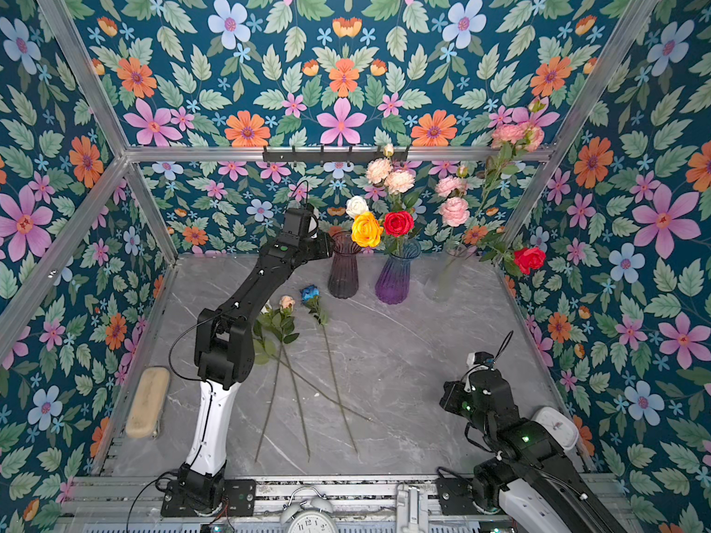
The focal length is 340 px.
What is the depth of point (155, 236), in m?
1.15
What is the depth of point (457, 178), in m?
0.91
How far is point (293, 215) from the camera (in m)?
0.75
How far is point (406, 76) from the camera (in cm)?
80.6
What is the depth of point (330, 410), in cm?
87.4
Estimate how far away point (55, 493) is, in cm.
72.6
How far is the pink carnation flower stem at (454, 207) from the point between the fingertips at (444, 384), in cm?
44.7
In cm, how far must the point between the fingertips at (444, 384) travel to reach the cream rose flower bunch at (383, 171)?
55.8
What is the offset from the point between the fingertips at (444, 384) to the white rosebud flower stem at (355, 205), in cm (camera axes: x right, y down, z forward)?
-22.4, -41.8, -8.3
